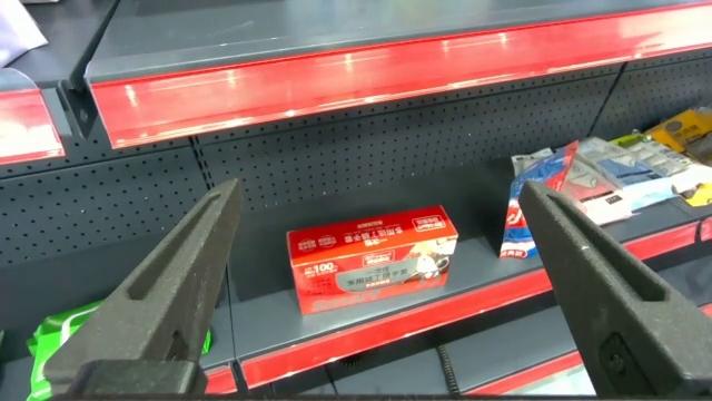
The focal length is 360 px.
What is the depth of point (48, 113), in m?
0.223
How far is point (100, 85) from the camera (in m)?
0.223
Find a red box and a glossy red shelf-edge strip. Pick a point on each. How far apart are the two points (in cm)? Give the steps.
Red box: at (376, 257), depth ≈ 50.9 cm
Glossy red shelf-edge strip: at (159, 107), depth ≈ 23.5 cm
Difference across the image ≈ 21.0 cm
Depth difference = 50.9 - 23.5 = 27.4 cm
Total distance = sqrt(difference across the image^2 + depth difference^2) = sqrt(21.0^2 + 27.4^2) = 34.5 cm
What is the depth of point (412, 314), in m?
0.575
